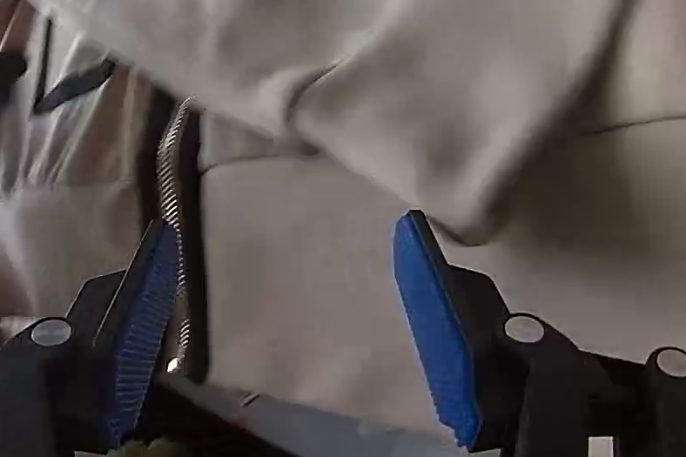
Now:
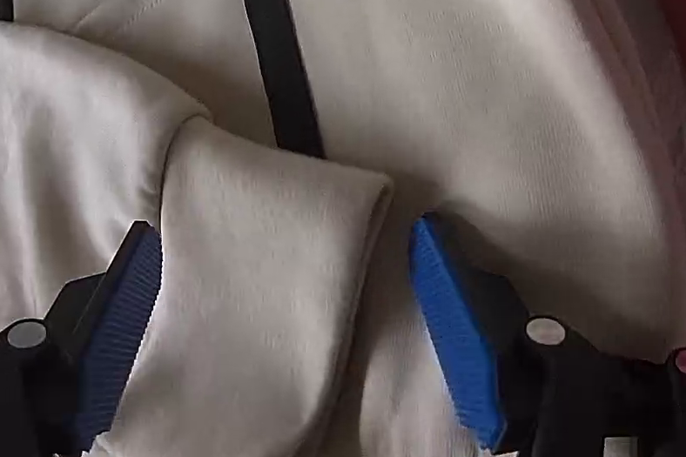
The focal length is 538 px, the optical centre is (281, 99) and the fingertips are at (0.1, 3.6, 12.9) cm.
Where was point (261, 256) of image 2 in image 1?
out of view
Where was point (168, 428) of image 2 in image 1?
[403, 103]
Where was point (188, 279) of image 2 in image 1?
out of view
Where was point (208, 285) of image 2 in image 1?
out of view
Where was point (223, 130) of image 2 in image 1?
out of view
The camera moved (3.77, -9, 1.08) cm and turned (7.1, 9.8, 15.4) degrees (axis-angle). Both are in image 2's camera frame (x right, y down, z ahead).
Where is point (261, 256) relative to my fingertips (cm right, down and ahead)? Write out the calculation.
Match in image 1: out of view, so can't triangulate
Depth ≈ 14.4 cm
Right of the camera = (x - centre x) × depth / focal length = (261 - 281) × 14.4 / 538 = -0.5 cm
Down from the camera = (y - centre y) × depth / focal length = (256 - 99) × 14.4 / 538 = 4.2 cm
Offset = (right, down, depth) - fingertips = (-0.5, 4.2, 14.4) - (0.1, 3.6, 12.9) = (-0.6, 0.6, 1.5) cm
Between the fingers? maybe
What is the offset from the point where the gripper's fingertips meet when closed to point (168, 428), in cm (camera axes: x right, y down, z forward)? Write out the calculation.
Match in image 1: (403, 103)
Lens distortion: too large to triangulate
Depth ≈ 14.5 cm
Right of the camera ≈ -3.6 cm
Down from the camera ≈ 10.5 cm
Offset = (right, down, depth) - fingertips = (-3.6, 10.5, 14.5) - (0.1, 3.6, 12.9) = (-3.7, 6.9, 1.6) cm
Between the fingers? no
